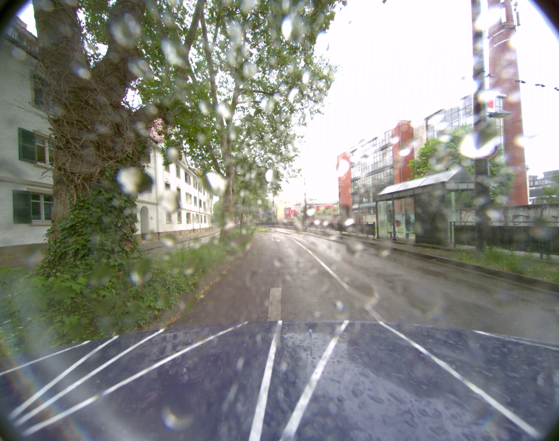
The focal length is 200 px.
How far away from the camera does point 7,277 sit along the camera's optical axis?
279 inches

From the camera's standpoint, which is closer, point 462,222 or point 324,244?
point 462,222

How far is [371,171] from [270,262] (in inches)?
1532

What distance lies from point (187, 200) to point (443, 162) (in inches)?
1351

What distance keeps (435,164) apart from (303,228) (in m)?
18.8

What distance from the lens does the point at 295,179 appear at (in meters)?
18.5

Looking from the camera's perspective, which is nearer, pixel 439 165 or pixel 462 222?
pixel 462 222

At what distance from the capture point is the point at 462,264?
5978mm

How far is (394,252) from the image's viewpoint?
8.91 metres

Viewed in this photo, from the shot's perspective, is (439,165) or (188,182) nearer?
(439,165)

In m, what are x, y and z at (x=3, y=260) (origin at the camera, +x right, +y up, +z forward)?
(-11.82, -1.60, 8.37)

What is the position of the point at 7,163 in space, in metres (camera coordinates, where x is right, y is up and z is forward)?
(-12.06, 2.62, 8.66)

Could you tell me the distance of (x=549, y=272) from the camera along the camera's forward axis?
4.78 metres

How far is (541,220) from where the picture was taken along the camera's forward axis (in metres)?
11.3

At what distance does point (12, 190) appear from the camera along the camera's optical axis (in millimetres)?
8764

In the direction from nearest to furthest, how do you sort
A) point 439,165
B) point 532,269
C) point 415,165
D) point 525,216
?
1. point 532,269
2. point 525,216
3. point 439,165
4. point 415,165

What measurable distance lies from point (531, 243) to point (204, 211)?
138ft

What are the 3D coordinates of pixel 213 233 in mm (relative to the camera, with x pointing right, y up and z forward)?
(-11698, -1923, 34385)

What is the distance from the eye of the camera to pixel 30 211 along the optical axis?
30.7 feet

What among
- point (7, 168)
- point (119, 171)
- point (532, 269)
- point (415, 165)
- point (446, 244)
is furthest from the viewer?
point (415, 165)

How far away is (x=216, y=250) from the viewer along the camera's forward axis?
8.71 meters

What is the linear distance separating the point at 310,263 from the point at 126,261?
5747mm

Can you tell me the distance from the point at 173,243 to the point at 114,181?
53.7 ft
